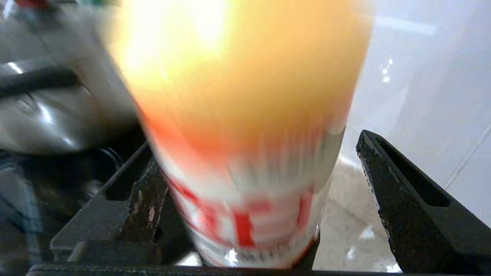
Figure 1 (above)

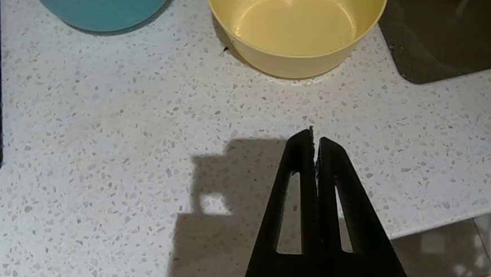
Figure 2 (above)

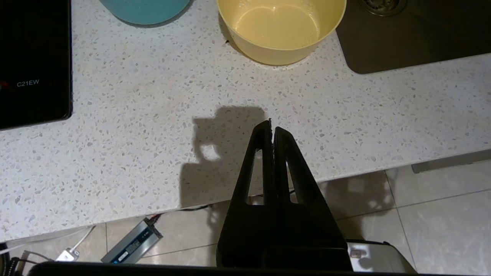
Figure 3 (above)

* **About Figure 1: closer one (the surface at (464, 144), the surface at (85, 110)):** the surface at (464, 144)
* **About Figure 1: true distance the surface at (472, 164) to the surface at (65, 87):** 351 millimeters
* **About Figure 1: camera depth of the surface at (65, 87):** 247 millimeters
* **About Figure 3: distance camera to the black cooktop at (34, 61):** 291 millimeters
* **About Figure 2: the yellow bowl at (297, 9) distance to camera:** 325 millimeters
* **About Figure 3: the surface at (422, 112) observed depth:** 282 millimeters
